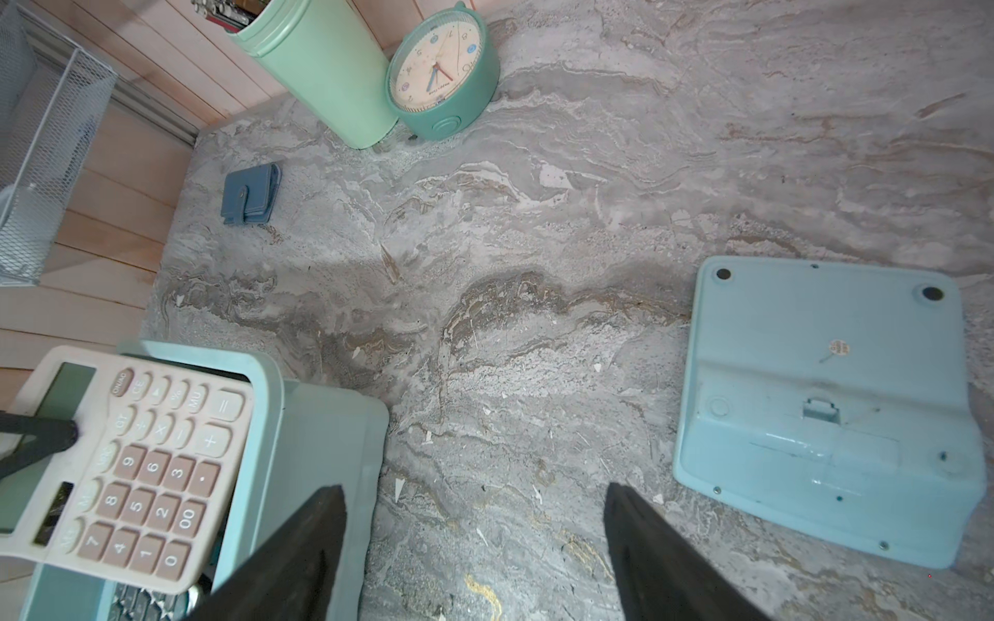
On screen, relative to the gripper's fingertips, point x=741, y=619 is lower.
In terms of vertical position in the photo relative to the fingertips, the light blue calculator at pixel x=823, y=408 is further up.
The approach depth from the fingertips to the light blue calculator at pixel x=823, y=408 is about 82 mm.
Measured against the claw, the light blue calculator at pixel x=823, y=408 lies right.
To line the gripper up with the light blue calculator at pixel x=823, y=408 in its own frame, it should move 184 mm right and 40 mm down.
